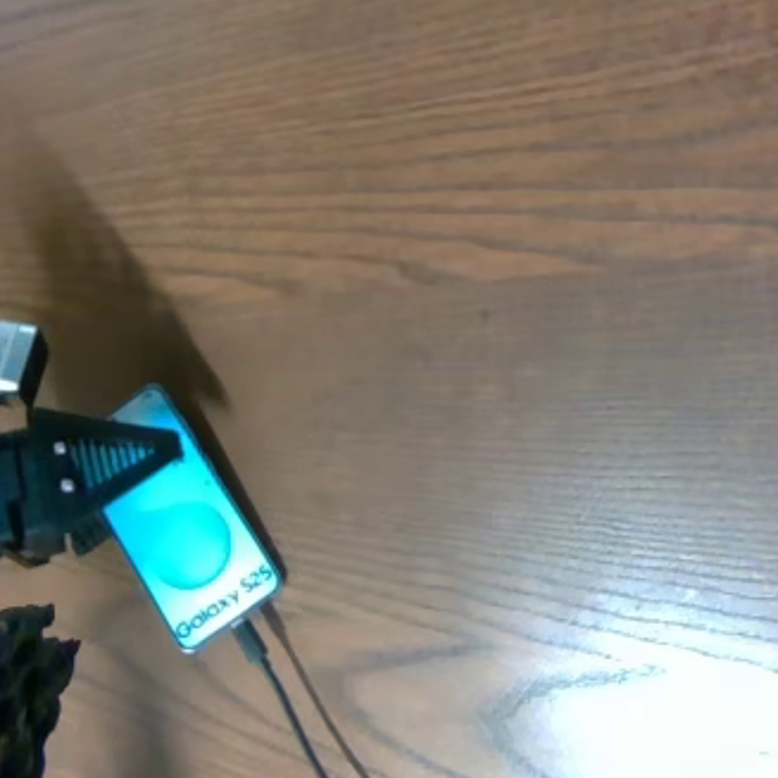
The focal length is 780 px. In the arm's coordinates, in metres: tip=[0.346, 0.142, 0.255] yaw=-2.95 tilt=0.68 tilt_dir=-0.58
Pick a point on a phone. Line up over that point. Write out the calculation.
Phone: at (191, 548)
Going straight down, the gripper lands at: (729, 467)
Gap right in the image: about -0.281 m
Gap up in the image: about -0.061 m
Image right, in the arm's axes = (cos(yaw), sin(yaw)) = (cos(-2.95), sin(-2.95)) = (-0.982, -0.190)
Image up, in the arm's axes = (-sin(yaw), cos(yaw)) = (0.190, -0.982)
Move = gap right * image right + gap up * image up = -0.281 * (-0.982, -0.190) + (-0.061) * (0.190, -0.982) = (0.264, 0.113) m
New position = tip + move = (0.346, 0.142) + (0.264, 0.113) = (0.610, 0.255) m
Length of the move = sqrt(0.264^2 + 0.113^2) = 0.287 m
Lined up already (within 0.02 m)? 0.287 >= 0.02, so no
